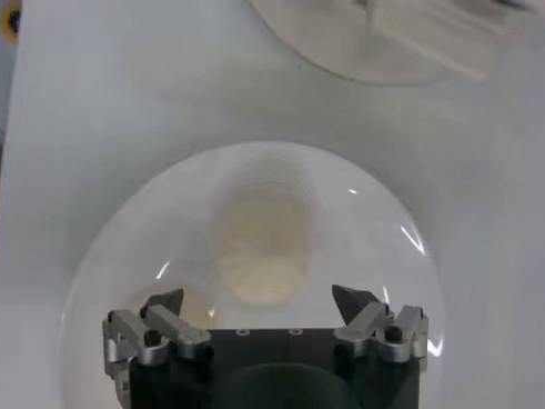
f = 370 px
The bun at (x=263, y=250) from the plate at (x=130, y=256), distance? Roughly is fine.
11 cm.

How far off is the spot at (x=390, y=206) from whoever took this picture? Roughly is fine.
33 cm.

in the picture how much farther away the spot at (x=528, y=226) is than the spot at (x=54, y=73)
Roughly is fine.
15 cm.

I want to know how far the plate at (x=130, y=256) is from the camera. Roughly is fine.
26 cm.

